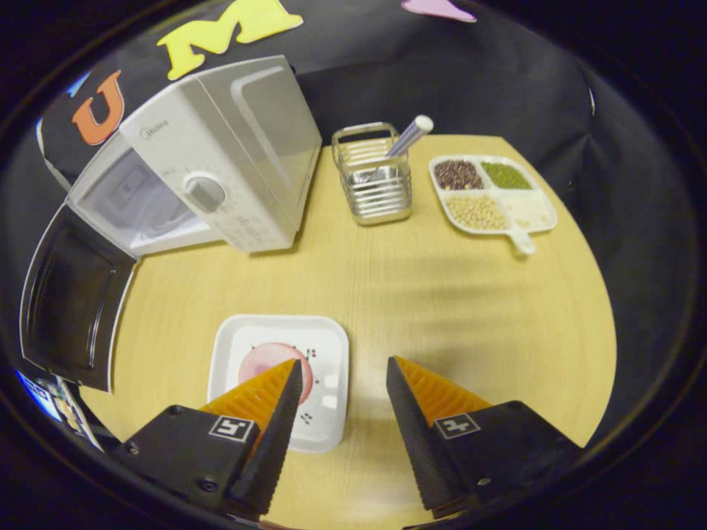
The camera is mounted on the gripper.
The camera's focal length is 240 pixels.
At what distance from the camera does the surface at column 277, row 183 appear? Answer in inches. About 8.8 in
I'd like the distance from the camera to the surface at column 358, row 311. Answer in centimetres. About 22.6 cm
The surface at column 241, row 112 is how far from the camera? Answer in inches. About 5.8 in
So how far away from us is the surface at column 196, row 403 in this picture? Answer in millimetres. About 194 mm
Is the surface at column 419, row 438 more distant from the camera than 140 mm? Nope
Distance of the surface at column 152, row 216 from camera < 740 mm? Yep
